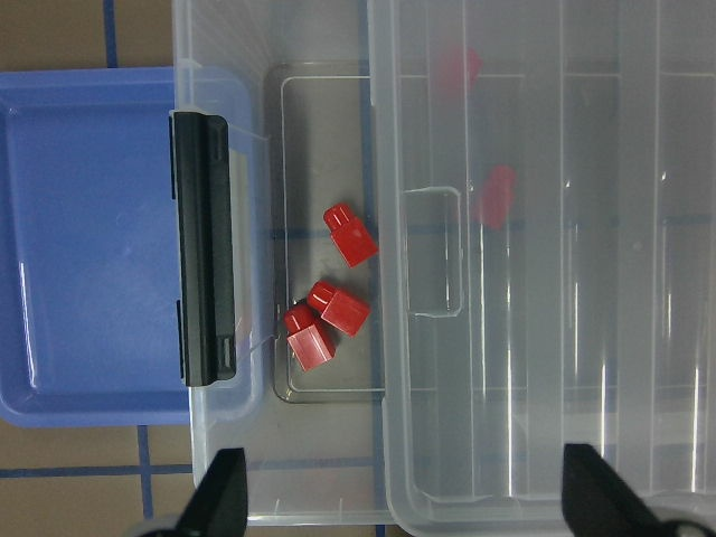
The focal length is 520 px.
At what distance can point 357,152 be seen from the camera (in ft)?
1.64

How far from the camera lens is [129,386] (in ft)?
1.71

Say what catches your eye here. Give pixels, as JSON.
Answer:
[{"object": "lid", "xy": [493, 197]}]

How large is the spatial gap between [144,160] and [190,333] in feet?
0.77

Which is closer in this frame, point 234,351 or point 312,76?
point 234,351

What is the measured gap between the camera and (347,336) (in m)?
0.52

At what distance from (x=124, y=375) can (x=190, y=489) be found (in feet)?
0.45

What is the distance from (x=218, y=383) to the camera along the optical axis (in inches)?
14.08

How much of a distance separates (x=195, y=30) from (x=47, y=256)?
301mm

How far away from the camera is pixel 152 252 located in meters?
0.51

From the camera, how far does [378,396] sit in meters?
0.52

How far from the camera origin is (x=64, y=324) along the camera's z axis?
51.5 centimetres

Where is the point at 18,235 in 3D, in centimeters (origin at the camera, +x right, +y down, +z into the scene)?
(-33.4, -3.4, 50.5)

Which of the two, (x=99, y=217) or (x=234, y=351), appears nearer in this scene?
(x=234, y=351)

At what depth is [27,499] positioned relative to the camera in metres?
0.54

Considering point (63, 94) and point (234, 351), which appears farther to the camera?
point (63, 94)

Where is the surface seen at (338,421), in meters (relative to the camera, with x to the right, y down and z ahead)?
(-0.023, 0.153, 0.526)

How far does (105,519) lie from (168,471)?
0.284ft
